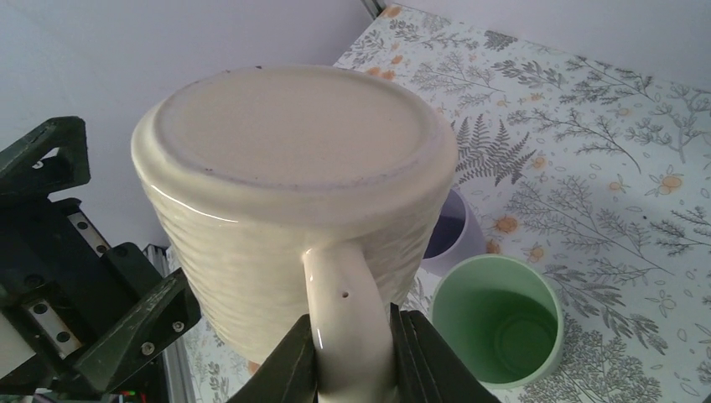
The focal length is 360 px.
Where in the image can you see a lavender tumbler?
[454, 236]

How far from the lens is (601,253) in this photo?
1.092ft

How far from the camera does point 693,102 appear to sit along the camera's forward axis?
34.6 cm

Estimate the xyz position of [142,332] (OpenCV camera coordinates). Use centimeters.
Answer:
(-10.6, 6.3, 17.6)

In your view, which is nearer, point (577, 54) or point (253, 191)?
point (253, 191)

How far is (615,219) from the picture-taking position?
0.338 meters

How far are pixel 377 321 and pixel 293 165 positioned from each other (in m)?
0.047

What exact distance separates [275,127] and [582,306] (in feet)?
1.090

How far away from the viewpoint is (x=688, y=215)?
0.310 meters

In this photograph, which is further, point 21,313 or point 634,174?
point 634,174

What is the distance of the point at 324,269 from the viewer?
82mm

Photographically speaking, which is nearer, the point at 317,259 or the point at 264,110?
the point at 317,259

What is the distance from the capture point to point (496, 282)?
0.925ft

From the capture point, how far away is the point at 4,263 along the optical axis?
7.34 inches

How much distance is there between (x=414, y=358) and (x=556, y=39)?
0.504 m

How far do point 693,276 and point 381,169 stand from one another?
0.335 meters

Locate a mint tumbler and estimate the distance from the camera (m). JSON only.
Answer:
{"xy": [495, 324], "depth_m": 0.328}

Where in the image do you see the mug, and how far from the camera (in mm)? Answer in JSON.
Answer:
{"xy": [284, 185], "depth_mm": 91}

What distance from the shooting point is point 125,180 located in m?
0.724

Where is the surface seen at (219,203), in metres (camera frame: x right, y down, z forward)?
(-0.033, 0.000, 0.086)
